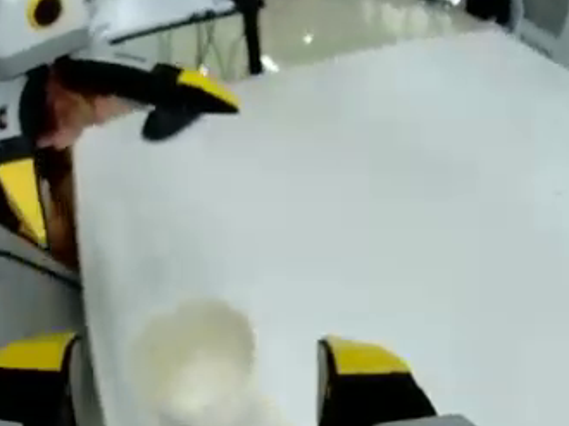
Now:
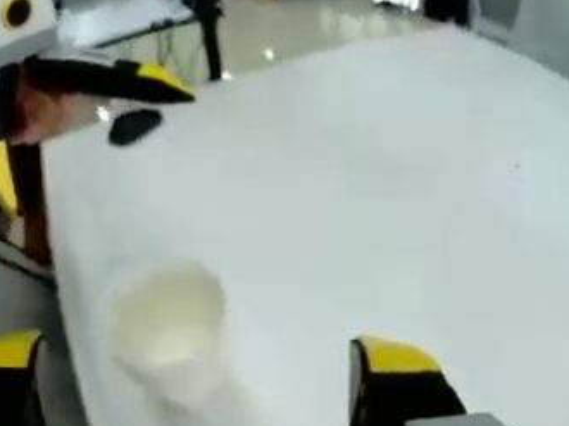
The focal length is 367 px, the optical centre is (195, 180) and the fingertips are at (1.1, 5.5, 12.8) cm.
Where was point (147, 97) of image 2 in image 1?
[185, 104]
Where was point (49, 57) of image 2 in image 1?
[81, 58]
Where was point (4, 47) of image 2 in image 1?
[32, 48]
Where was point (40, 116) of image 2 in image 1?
[72, 117]
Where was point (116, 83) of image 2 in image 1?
[153, 89]
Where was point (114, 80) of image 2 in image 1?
[152, 85]
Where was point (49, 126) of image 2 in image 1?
[81, 126]
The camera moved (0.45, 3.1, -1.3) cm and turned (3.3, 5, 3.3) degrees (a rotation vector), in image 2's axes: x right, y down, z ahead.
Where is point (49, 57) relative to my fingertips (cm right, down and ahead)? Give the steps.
In image 1: (81, 58)
Lens distortion: too large to triangulate
Depth ≈ 25.8 cm
Right of the camera ≈ -11.4 cm
Down from the camera ≈ -9.5 cm
Offset = (right, down, depth) − fingertips = (-11.4, -9.5, 25.8) − (1.1, 5.5, 12.8) = (-12.5, -15.0, 13.0) cm
Between the fingers? no
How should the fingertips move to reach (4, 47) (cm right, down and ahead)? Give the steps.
In image 1: (32, 48)
Lens distortion: too large to triangulate
Depth ≈ 22.6 cm
Right of the camera ≈ -13.7 cm
Down from the camera ≈ -9.6 cm
Offset = (right, down, depth) − fingertips = (-13.7, -9.6, 22.6) − (1.1, 5.5, 12.8) = (-14.8, -15.1, 9.8) cm
Between the fingers? no
